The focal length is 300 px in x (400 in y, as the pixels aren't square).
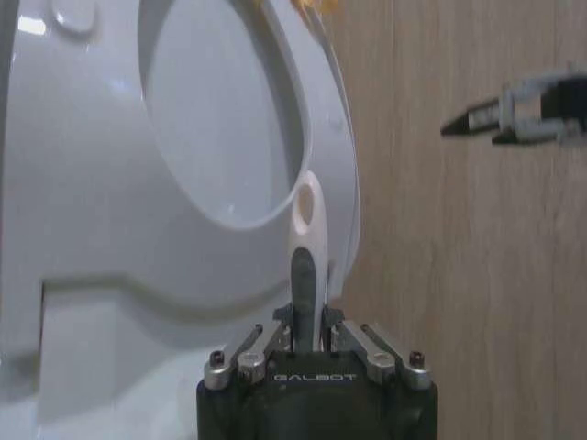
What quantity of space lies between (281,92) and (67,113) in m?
0.270

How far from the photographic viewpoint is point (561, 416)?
61.9 centimetres

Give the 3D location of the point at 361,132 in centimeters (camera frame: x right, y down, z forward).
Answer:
(20.0, -19.9, 89.2)

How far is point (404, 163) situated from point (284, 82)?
515mm

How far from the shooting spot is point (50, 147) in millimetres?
194

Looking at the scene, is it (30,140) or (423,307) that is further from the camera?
(423,307)

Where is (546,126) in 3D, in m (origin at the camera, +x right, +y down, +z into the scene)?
(0.217, -0.061, 0.255)

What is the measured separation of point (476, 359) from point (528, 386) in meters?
0.103

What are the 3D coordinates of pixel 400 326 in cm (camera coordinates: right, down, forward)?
(28.6, 21.4, 80.6)

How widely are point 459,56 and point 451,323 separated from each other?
1.661ft

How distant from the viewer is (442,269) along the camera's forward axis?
0.763m

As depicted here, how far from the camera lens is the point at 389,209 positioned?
2.779ft

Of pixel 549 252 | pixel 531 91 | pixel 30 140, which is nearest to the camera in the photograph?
pixel 30 140

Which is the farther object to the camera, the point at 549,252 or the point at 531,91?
the point at 549,252

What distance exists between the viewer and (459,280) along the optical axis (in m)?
0.739

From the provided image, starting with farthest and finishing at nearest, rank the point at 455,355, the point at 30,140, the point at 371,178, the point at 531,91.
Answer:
the point at 371,178 > the point at 455,355 > the point at 531,91 > the point at 30,140

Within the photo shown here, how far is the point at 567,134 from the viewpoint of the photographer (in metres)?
0.260

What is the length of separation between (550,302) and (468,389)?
0.235m

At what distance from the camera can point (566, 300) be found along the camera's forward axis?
0.619 m

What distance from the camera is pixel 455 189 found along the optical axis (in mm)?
749

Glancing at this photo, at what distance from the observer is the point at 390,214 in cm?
84.5

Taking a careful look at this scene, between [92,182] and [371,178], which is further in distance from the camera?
[371,178]

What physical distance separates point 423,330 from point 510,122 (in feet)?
2.034
